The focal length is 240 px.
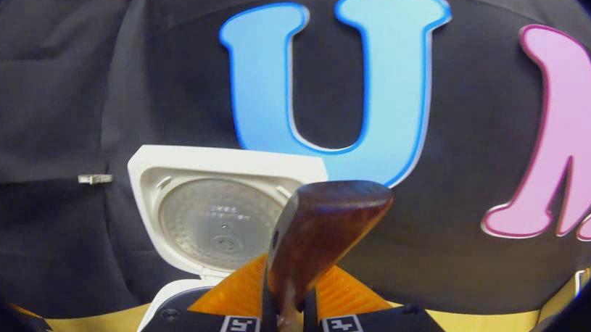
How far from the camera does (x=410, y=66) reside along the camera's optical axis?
203 mm

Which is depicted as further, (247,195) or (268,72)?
(268,72)

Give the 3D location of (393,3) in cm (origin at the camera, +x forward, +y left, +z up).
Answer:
(17.7, -11.1, 19.5)

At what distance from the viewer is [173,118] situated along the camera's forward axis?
39.0cm

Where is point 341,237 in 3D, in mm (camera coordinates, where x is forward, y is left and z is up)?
(70, -15, -26)

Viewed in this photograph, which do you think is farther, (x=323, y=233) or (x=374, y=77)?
(x=374, y=77)

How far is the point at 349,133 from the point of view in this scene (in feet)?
0.895

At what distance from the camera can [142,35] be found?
1.140 feet

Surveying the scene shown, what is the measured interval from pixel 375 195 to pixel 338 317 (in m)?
0.055

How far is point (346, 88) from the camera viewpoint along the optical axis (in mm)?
251

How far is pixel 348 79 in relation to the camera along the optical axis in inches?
9.64

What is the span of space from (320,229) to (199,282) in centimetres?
34.8

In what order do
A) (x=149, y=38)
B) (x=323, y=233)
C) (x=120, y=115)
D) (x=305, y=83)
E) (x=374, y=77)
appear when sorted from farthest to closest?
(x=120, y=115) → (x=149, y=38) → (x=305, y=83) → (x=374, y=77) → (x=323, y=233)

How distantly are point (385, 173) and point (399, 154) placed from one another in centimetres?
3.3

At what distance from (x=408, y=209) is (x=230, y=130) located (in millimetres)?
288

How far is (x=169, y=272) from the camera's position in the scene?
1.794 ft

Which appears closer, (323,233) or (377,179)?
(323,233)

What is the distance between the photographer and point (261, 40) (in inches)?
10.27

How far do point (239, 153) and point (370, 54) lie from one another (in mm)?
185

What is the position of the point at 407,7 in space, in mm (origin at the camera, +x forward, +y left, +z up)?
(172, -125, 187)

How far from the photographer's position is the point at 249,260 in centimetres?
30.1

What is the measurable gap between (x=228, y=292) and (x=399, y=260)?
327 millimetres

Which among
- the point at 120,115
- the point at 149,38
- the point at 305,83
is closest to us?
the point at 305,83
